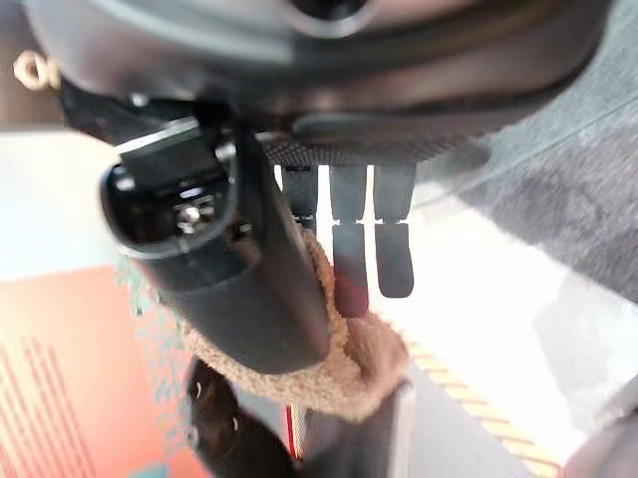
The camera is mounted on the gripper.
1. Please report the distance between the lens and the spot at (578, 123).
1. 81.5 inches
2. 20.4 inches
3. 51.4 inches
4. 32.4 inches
2
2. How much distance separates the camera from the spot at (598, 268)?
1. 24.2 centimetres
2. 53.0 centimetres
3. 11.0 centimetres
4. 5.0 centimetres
2
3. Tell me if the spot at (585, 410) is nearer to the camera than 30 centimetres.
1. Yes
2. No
2
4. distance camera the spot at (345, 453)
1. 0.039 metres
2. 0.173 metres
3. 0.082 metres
2
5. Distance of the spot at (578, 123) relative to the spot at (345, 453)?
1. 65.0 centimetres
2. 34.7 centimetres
1
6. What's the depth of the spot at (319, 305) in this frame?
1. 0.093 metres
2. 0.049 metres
1
